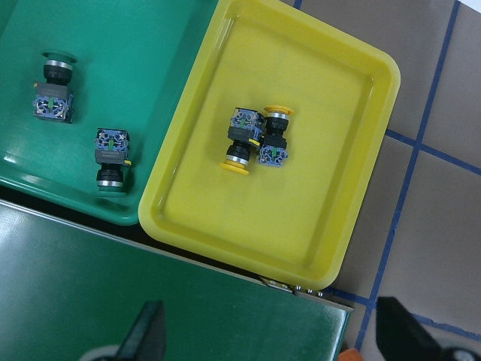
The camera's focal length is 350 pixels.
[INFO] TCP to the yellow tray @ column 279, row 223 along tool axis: 29.8cm.
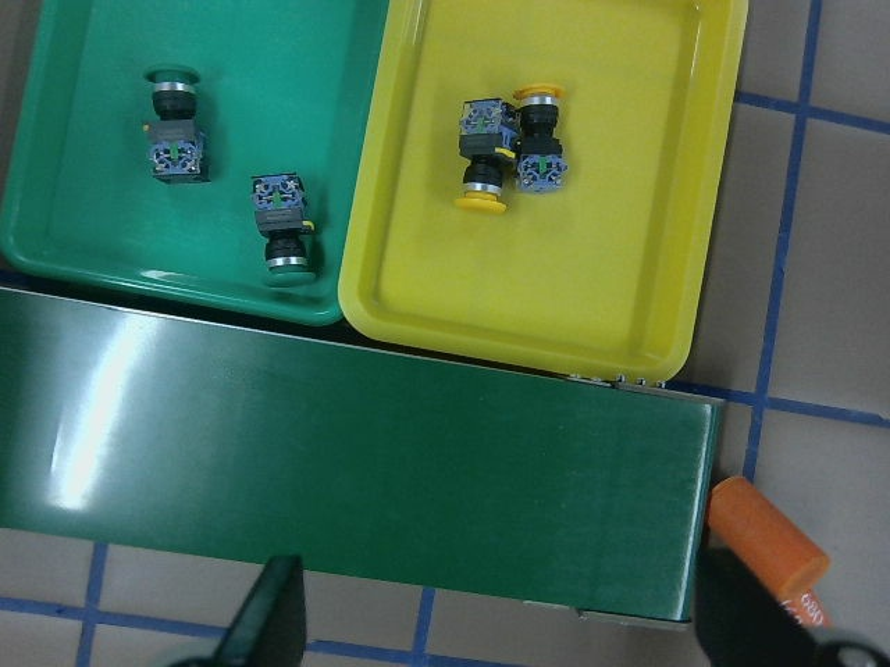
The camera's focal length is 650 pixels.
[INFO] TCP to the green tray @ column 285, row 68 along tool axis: 35.2cm.
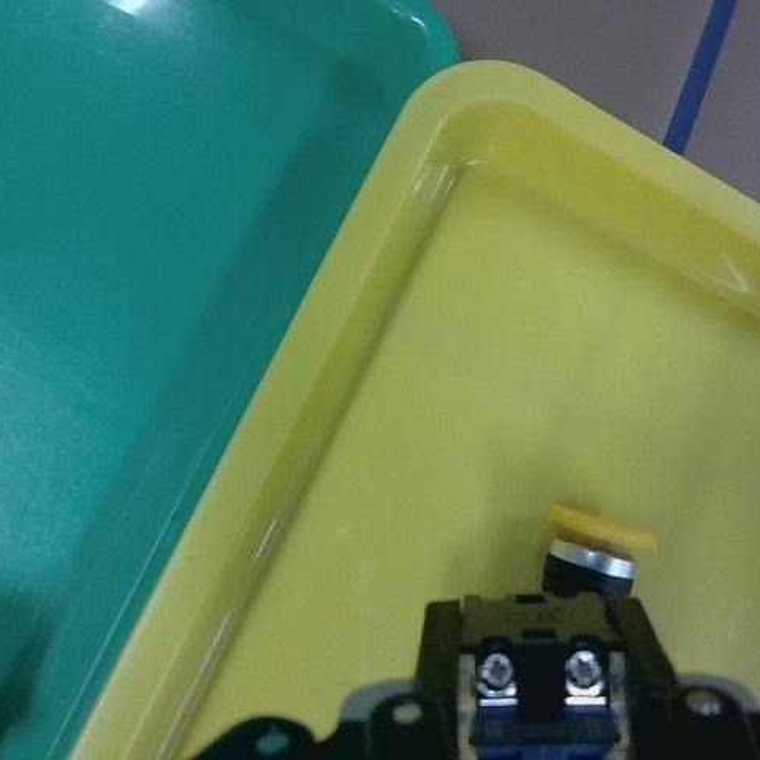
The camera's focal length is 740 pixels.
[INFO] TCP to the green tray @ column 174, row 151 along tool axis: 9.6cm.
